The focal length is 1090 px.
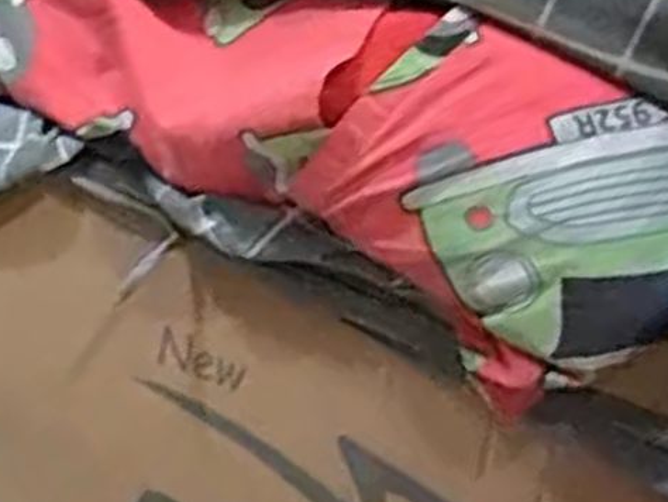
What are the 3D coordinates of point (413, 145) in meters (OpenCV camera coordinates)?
(0.036, -0.047, 0.485)

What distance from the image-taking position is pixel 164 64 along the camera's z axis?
584 mm

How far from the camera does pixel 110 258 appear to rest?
64.0cm

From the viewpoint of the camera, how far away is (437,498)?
0.545 metres

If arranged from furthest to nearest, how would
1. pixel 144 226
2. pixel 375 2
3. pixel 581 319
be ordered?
pixel 144 226
pixel 375 2
pixel 581 319

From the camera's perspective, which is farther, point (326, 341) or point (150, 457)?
point (150, 457)

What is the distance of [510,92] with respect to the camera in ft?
1.558

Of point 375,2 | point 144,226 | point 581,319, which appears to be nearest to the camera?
point 581,319

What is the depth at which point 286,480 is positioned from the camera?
0.591 m

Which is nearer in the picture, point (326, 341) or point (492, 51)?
point (492, 51)

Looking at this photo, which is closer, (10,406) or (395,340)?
(395,340)

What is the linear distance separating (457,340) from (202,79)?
189 mm

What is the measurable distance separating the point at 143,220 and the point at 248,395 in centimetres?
11.6

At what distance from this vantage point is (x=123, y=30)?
0.598 m

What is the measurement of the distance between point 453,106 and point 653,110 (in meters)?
0.090

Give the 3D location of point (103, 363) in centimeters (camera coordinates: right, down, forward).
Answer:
(-13.0, 6.4, 64.6)

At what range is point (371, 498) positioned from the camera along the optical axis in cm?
56.5

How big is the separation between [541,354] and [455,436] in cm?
7.6

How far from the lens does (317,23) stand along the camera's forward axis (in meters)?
0.547

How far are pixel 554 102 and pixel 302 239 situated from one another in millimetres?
150

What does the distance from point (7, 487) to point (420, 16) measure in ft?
1.337

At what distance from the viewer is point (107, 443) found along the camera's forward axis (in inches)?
25.60

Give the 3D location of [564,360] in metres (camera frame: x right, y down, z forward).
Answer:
(0.101, 0.048, 0.470)
